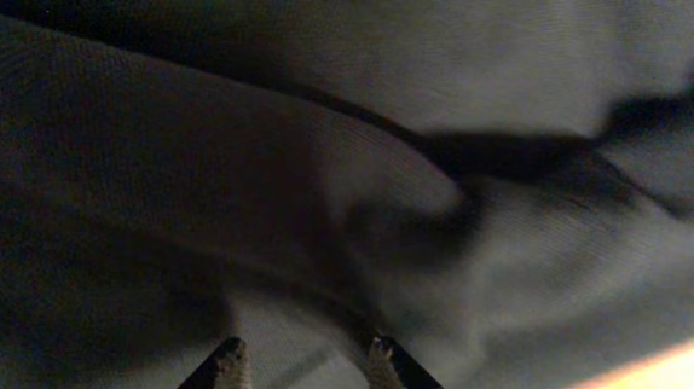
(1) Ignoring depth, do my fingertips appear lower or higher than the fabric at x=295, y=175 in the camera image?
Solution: lower
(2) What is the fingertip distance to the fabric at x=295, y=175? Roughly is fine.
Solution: 2 inches
